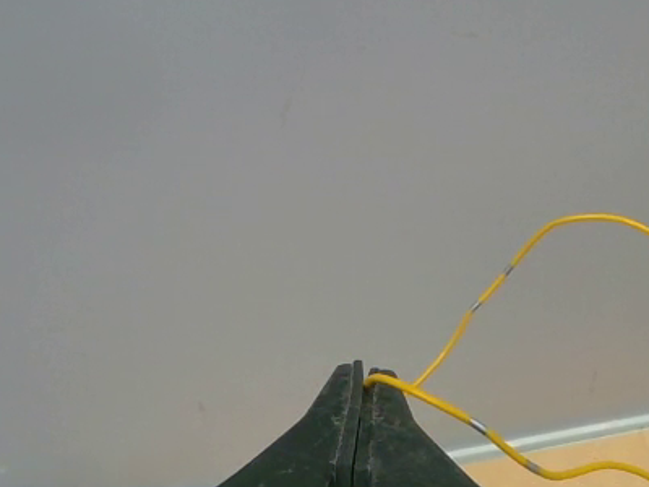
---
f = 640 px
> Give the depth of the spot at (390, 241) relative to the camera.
About 36.9cm.
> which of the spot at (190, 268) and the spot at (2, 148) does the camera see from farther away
The spot at (190, 268).
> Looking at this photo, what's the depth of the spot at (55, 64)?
About 28.9cm.
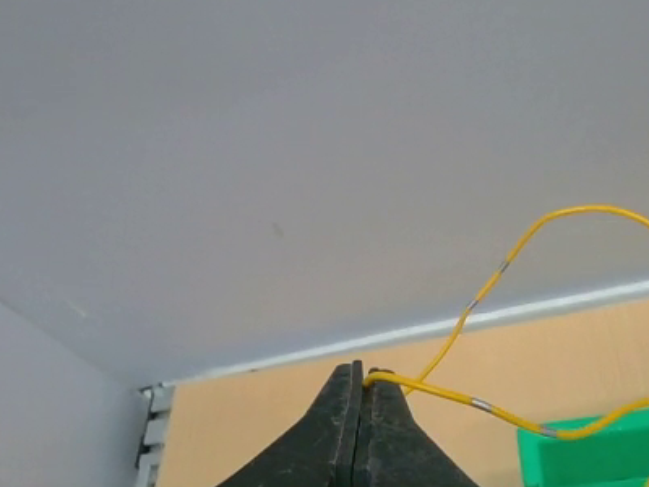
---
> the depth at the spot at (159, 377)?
About 55.3cm.
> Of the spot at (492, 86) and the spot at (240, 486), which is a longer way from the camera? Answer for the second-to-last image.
The spot at (492, 86).
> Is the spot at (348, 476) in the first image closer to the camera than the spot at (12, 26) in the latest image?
Yes.
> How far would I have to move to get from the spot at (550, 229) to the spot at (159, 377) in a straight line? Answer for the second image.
About 35.0cm.
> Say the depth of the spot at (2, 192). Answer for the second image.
About 38.6cm.
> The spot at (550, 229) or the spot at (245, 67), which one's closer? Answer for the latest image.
The spot at (245, 67).
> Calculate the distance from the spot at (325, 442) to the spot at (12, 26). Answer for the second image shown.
About 27.6cm.
